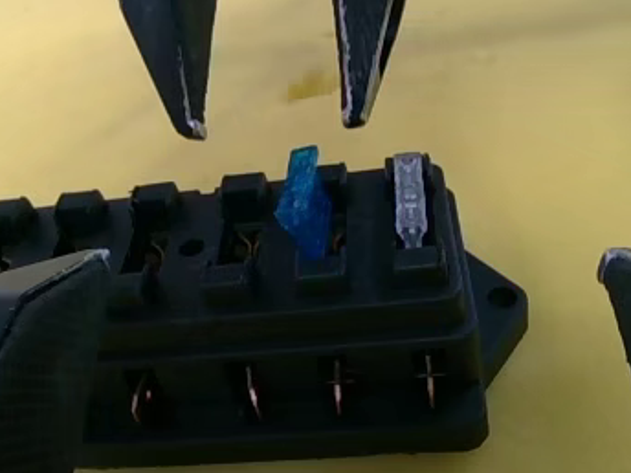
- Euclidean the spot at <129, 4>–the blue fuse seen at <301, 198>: 4.2 cm
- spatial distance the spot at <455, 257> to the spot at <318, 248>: 2.2 cm
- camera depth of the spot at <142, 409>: 12.1 cm
